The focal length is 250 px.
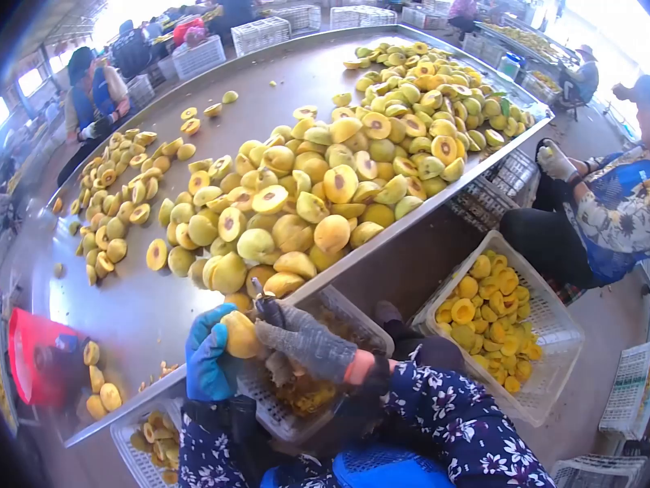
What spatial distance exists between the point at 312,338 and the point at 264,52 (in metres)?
1.244

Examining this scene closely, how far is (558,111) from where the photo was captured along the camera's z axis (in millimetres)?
1395

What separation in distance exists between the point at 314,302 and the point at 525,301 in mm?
686

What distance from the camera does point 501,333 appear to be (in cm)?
53.4

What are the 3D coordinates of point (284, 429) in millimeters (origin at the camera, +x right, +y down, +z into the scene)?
(-107, 440, 469)

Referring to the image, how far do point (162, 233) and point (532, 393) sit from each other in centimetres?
117.8

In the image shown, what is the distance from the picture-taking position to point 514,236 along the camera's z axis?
594mm

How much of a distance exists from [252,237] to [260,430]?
41.2 cm

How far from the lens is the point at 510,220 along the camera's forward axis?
1.895 feet

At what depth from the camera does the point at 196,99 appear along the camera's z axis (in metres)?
0.825

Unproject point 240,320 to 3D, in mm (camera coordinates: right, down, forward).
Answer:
(-100, 88, 273)

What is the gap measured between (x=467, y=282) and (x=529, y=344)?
43.4cm

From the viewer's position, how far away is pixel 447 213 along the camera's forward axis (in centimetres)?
94.7

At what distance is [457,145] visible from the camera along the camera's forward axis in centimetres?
48.7

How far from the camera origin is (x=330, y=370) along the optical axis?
0.266m

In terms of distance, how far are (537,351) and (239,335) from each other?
0.976m

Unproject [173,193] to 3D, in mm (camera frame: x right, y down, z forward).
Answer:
(-417, -140, 582)

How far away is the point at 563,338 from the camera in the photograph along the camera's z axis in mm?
516
